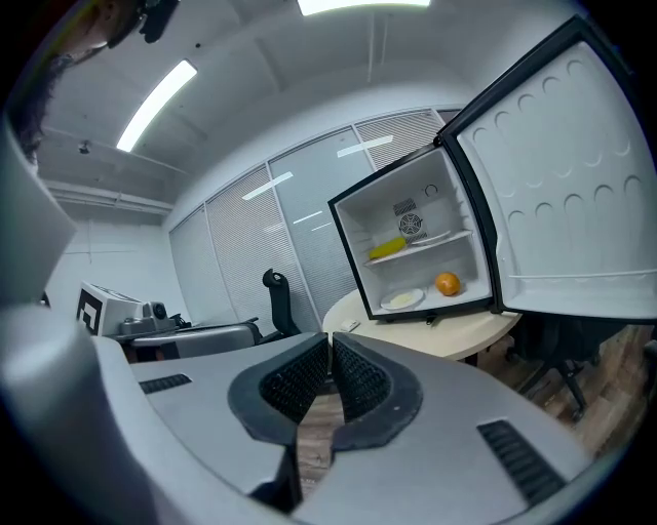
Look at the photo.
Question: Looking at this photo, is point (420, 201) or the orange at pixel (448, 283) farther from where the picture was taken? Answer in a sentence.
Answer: Checking point (420, 201) against the orange at pixel (448, 283), the farther from the camera turns out to be point (420, 201).

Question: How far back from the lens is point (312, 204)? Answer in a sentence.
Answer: Along the camera's viewing axis, point (312, 204) is 156.1 centimeters out.

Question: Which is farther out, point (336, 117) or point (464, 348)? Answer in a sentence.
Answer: Between point (336, 117) and point (464, 348), the more distant from the lens is point (336, 117).

